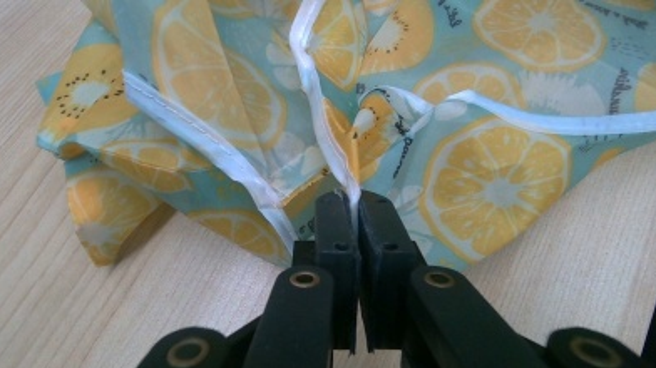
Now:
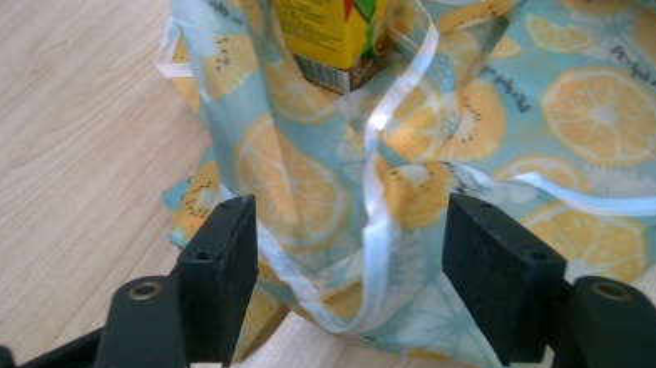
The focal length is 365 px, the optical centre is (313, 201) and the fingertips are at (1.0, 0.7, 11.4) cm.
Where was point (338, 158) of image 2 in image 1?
[268, 59]
